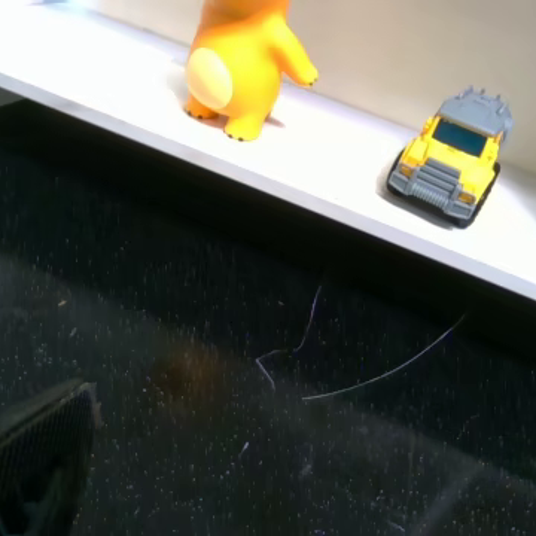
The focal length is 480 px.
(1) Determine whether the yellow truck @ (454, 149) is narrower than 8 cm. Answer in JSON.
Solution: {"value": true}
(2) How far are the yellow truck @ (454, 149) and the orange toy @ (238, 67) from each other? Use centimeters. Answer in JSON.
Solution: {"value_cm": 14.5}
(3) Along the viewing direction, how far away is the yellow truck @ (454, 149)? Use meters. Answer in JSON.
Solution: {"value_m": 0.296}
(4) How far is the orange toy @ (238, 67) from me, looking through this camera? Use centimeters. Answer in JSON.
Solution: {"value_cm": 30.6}
